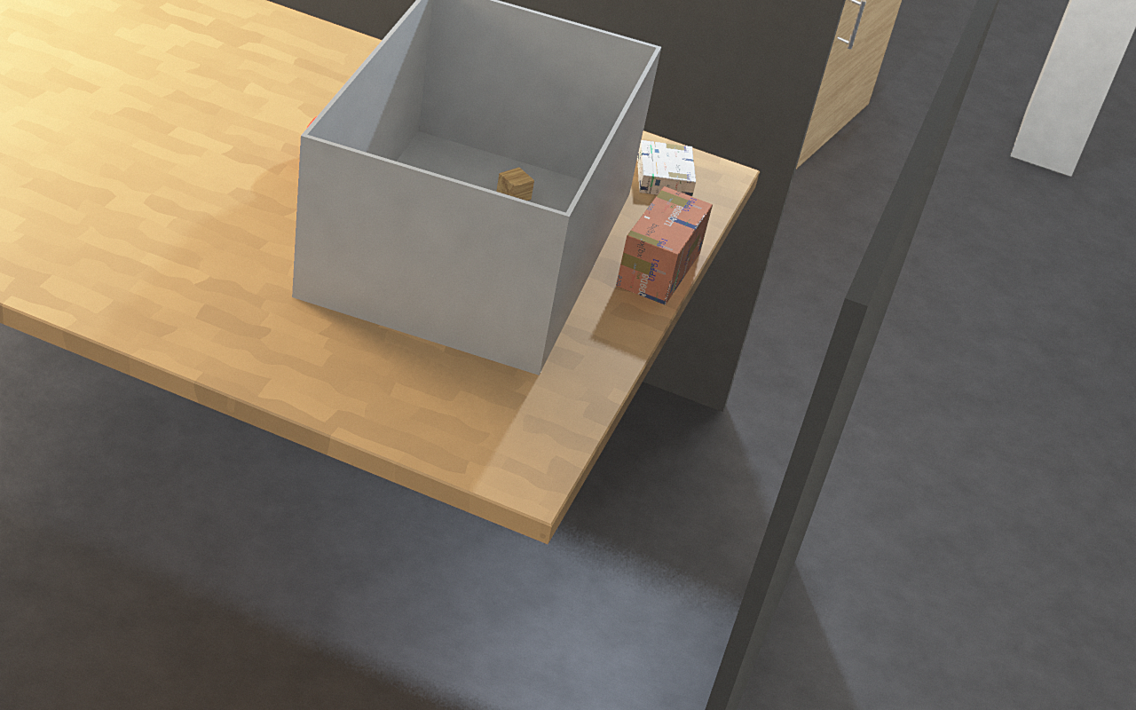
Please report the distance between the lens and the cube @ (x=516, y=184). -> about 200 cm
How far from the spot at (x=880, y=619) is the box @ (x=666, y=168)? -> about 87 cm
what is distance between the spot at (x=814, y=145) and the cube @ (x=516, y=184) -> about 166 cm
